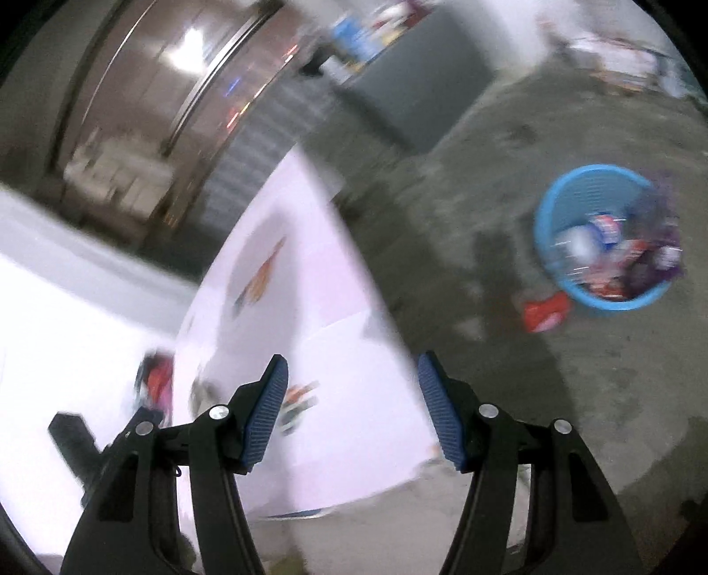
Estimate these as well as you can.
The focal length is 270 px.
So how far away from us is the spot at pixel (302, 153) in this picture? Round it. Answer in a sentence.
Measured from the camera, the spot at pixel (302, 153) is 0.48 m away.
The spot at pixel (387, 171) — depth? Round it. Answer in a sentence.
Seen from the camera, the spot at pixel (387, 171) lies at a depth of 1.09 m.
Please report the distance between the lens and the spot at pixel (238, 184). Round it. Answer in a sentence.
The z-distance from the camera to the spot at pixel (238, 184) is 2.26 m.
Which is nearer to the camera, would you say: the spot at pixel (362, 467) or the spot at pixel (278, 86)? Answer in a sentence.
For the spot at pixel (362, 467) versus the spot at pixel (278, 86), closer to the camera is the spot at pixel (362, 467).
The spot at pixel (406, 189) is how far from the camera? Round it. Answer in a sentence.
Relative to the camera, the spot at pixel (406, 189) sits at a depth of 0.96 m.
